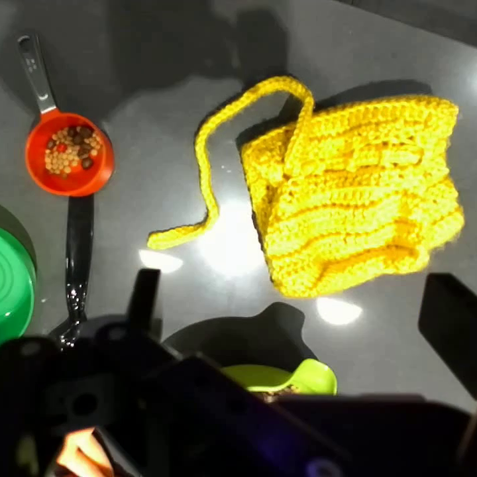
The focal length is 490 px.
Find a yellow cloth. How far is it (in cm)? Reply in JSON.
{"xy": [358, 199], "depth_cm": 37.6}
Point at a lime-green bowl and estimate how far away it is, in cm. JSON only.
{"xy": [315, 378], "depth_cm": 43.5}
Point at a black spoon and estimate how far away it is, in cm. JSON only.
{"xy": [79, 258], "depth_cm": 43.0}
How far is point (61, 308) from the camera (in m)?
0.443
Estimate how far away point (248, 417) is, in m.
0.082
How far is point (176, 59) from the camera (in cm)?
39.3
